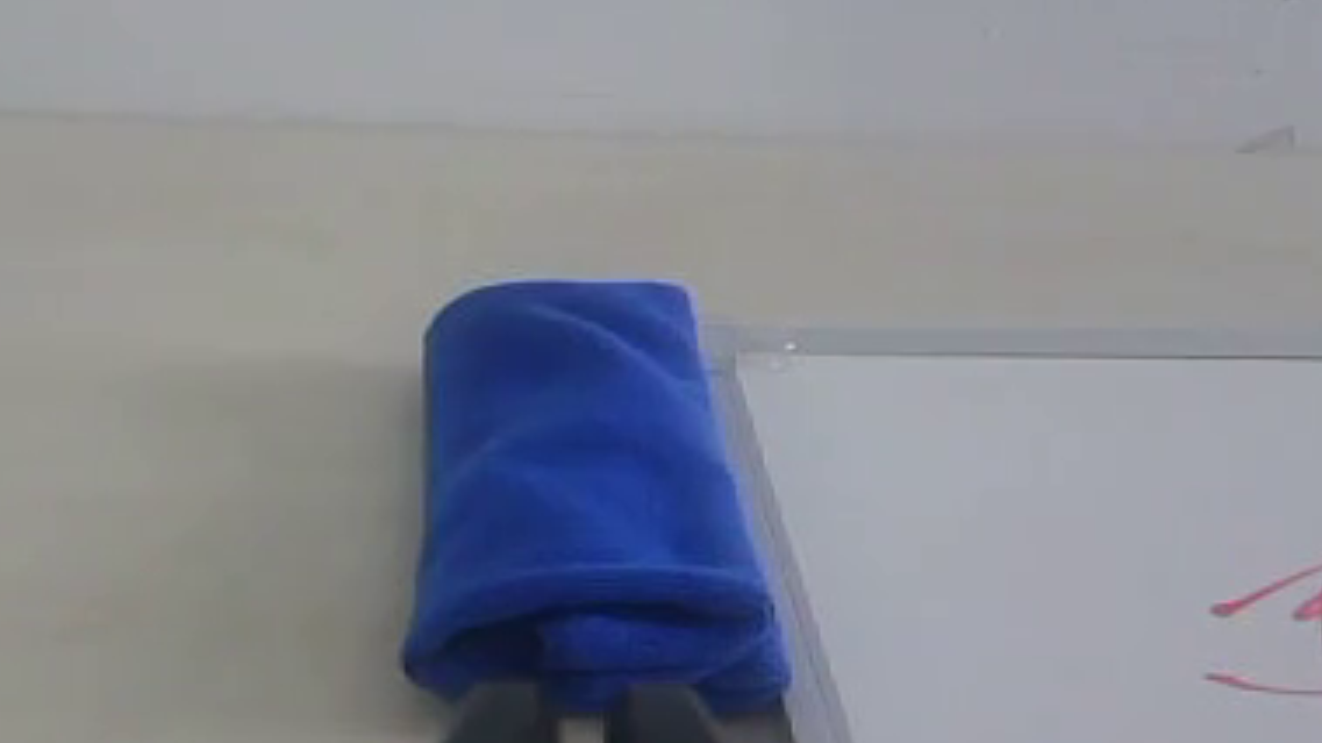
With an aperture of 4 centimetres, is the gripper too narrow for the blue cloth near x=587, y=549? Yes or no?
Yes
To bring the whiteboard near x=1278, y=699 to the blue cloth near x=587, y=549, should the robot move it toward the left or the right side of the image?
Left
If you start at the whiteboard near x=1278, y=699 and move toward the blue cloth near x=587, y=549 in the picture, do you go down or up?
Up
